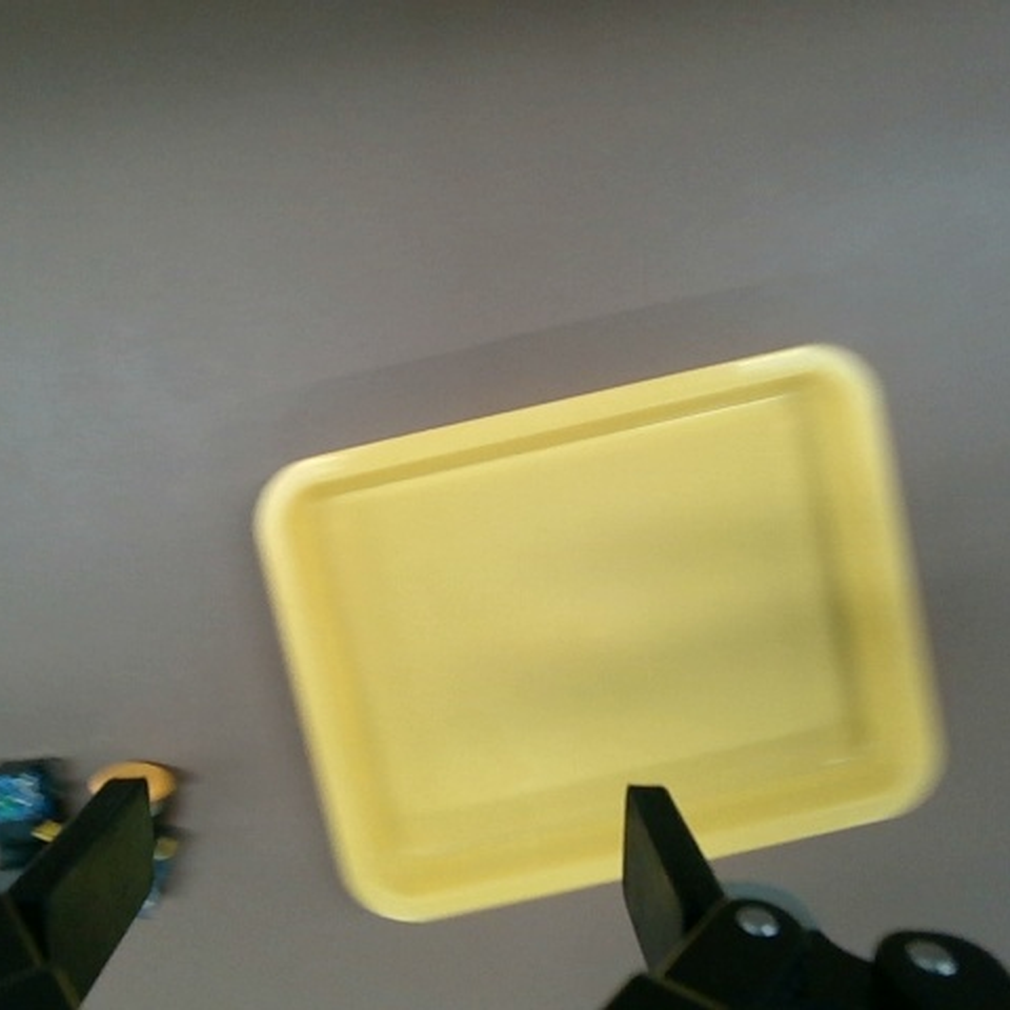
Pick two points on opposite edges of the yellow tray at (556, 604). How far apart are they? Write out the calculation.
Real span ~ 33.4 cm
Edges: (299, 704), (909, 567)
Span in the image = sqrt((909 - 299)**2 + (704 - 567)**2) = 625 px
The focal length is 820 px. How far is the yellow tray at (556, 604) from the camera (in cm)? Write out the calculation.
Distance from the camera = focal length * real span / span in the image = 820 * 33.4 / 625 = 43.8 cm
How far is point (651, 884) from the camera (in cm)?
12.9
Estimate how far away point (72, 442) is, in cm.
45.6
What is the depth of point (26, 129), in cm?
44.1
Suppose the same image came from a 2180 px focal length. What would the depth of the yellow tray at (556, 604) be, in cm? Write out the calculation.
Distance from the camera = focal length * real span / span in the image = 2180 * 33.4 / 625 = 116.5 cm
